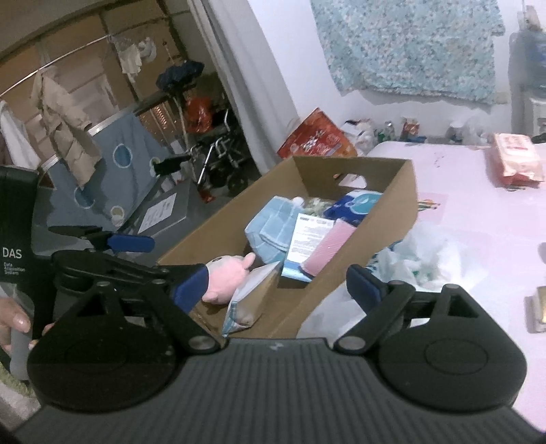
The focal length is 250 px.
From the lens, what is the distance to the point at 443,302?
2.85 inches

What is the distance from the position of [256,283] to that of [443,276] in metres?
0.272

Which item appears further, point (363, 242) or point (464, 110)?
point (464, 110)

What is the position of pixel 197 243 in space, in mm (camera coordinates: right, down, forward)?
(-155, 43, 473)

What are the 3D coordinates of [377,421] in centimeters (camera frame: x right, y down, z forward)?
(1.9, 3.8, 3.5)

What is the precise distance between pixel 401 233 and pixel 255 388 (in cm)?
41.9

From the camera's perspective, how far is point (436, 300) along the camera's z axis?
7.7 cm

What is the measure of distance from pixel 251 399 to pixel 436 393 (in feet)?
0.131

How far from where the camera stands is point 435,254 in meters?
0.242

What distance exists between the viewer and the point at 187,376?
47 mm

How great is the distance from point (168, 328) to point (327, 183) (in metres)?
0.557

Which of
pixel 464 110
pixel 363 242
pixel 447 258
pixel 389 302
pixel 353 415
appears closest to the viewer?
pixel 353 415

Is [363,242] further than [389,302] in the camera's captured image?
Yes

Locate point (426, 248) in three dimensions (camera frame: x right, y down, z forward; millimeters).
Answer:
(170, 31, 258)

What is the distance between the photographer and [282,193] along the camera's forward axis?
602 millimetres

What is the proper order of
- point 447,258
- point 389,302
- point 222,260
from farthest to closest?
point 222,260 > point 447,258 > point 389,302

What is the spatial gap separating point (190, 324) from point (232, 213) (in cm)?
46.6

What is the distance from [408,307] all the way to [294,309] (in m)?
0.199

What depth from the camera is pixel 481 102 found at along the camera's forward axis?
1033 millimetres

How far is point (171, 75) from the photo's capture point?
240.5 cm

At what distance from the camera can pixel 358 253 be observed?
0.322 metres

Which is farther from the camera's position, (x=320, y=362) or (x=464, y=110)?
(x=464, y=110)

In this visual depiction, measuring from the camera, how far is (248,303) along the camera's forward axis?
38.2cm
